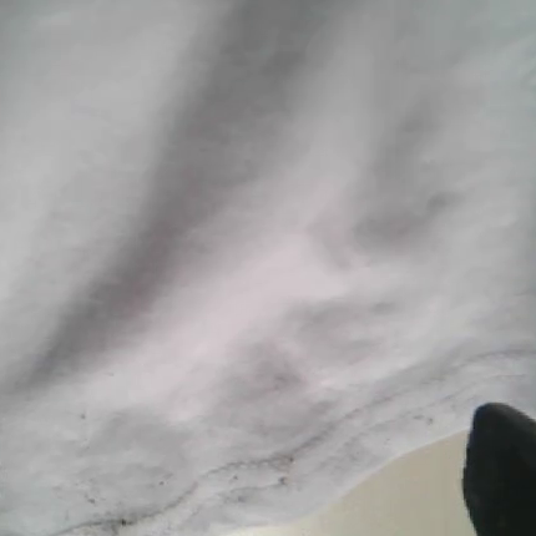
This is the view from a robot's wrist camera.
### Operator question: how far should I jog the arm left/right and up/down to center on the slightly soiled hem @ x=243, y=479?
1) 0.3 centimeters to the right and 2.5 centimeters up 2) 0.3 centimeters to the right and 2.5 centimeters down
2

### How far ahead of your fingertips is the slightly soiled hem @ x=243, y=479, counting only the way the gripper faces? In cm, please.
2.1 centimeters.

